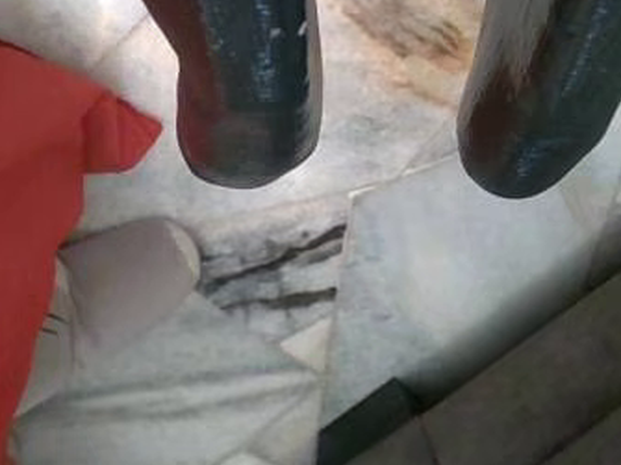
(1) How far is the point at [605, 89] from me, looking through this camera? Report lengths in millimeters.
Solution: roughly 70 mm
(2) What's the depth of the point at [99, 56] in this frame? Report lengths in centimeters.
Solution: roughly 59.7 cm
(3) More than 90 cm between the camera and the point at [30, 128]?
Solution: no
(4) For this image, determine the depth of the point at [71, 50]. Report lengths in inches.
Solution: roughly 23.2 in
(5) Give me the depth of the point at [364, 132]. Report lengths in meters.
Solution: roughly 0.672 m
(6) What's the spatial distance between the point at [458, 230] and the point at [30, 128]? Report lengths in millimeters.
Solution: roughly 435 mm
